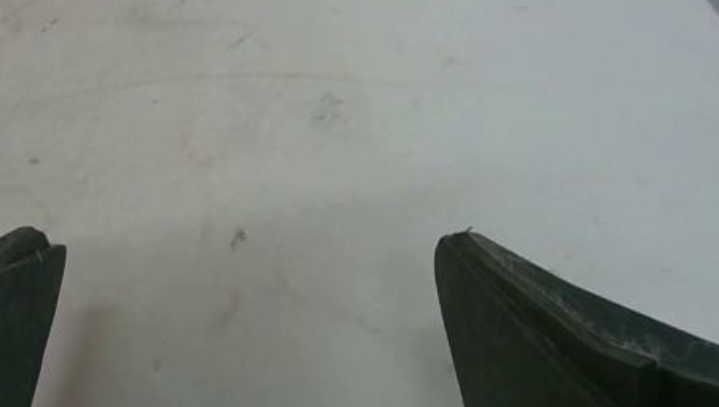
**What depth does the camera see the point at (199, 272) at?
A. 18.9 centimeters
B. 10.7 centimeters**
A

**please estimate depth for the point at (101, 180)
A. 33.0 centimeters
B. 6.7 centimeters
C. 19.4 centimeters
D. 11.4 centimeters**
C

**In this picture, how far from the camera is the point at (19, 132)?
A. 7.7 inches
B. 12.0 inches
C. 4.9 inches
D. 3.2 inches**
A

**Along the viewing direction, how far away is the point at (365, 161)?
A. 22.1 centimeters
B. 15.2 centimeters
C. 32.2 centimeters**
A

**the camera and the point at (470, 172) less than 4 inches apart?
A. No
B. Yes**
A

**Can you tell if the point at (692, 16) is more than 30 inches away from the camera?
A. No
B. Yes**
A

